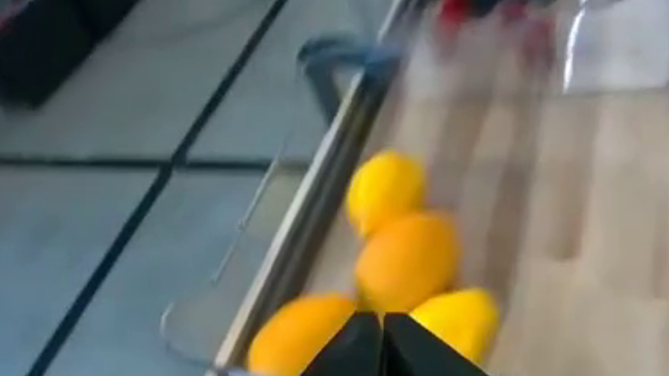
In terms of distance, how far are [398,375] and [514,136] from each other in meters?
0.384

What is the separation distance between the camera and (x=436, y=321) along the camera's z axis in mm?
297

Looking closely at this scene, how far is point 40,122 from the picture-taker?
2811 millimetres

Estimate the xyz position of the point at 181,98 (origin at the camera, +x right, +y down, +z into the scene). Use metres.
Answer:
(-0.648, -0.371, 2.478)

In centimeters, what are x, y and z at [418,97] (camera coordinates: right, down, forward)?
(7.2, -7.7, 50.9)

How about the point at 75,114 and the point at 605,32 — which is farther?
the point at 75,114

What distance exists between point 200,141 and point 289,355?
197.1 centimetres

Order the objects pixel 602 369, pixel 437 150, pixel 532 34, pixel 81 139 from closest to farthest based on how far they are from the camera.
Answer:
pixel 602 369 < pixel 437 150 < pixel 532 34 < pixel 81 139

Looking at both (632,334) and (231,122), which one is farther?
(231,122)

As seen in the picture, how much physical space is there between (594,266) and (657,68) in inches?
7.23

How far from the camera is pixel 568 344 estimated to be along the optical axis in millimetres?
313

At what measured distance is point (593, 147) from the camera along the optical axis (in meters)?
0.406

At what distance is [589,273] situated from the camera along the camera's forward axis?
339 millimetres

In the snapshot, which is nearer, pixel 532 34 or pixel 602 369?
pixel 602 369

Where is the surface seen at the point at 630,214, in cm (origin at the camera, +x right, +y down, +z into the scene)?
(18.4, 1.7, 35.8)

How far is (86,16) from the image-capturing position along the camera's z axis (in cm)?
315.4

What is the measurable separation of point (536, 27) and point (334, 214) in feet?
0.805

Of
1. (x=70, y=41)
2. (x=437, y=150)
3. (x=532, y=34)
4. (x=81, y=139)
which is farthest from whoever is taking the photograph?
(x=70, y=41)

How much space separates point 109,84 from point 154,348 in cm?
166.4

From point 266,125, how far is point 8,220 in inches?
44.96

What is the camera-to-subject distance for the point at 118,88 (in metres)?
2.755

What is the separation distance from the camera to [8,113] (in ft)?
9.875

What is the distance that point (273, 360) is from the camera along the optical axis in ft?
1.037
